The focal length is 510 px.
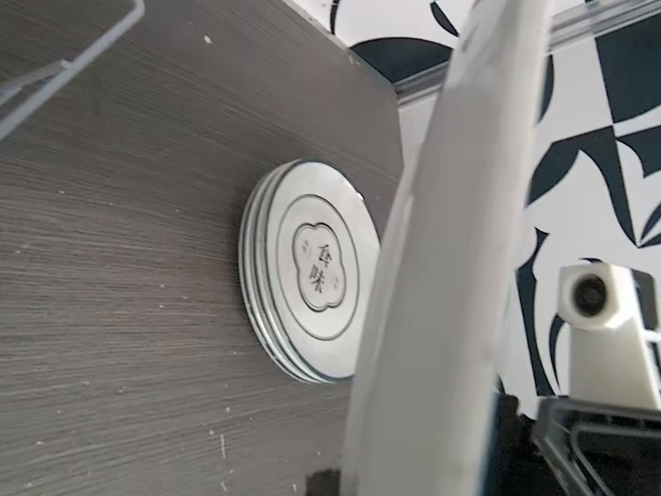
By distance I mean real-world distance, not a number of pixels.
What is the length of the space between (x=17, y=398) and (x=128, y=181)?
14.8cm

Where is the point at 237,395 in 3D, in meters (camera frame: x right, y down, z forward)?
(-0.075, 0.112, 0.427)

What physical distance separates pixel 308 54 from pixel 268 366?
1.147ft

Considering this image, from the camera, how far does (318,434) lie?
507 millimetres

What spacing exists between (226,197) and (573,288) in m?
0.297

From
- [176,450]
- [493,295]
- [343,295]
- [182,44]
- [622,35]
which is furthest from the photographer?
[622,35]

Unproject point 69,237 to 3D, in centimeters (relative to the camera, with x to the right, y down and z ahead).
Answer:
(-16.5, -0.7, 32.9)

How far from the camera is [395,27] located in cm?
70.3

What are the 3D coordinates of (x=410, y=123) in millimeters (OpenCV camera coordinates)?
(132, -192, 810)

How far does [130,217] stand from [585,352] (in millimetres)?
303

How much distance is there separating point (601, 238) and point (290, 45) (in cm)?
47.3

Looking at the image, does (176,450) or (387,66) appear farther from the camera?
(387,66)

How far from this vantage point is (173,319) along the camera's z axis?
387 millimetres

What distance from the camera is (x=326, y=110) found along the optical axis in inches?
24.45

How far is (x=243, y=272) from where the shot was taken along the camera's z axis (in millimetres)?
431

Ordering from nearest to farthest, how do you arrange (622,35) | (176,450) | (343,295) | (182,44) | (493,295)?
1. (493,295)
2. (176,450)
3. (182,44)
4. (343,295)
5. (622,35)

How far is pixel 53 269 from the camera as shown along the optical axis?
319 mm

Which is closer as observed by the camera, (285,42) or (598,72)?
(285,42)

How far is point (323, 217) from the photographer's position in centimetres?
53.0

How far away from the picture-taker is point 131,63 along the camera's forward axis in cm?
38.7

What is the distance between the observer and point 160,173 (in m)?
0.396

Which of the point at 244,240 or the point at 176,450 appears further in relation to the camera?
the point at 244,240

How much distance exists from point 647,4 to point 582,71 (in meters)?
0.109
